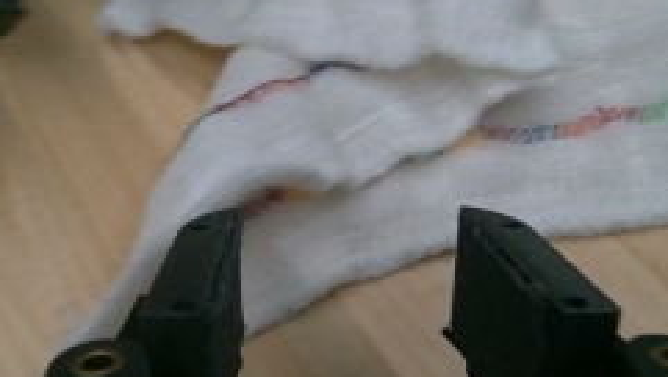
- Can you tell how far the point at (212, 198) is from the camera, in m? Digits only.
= 0.11
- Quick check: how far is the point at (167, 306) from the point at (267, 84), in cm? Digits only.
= 8
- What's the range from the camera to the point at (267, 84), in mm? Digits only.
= 136
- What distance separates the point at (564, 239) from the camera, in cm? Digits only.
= 14
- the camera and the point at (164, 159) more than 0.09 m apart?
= yes
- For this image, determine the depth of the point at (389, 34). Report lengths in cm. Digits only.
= 14
